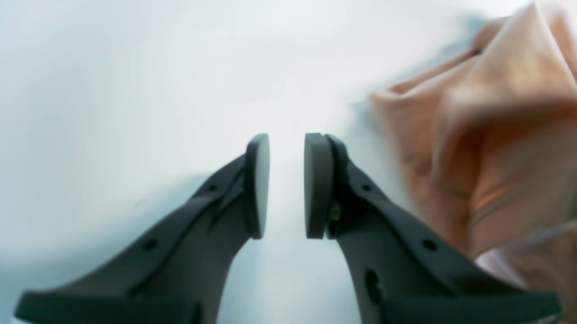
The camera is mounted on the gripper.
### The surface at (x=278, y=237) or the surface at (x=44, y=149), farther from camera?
surface at (x=44, y=149)

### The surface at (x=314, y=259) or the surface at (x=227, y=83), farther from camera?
surface at (x=227, y=83)

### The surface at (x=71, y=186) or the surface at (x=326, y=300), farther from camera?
surface at (x=71, y=186)

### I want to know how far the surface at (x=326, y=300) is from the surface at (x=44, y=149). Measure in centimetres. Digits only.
21.7

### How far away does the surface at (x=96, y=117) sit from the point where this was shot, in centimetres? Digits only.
17.6

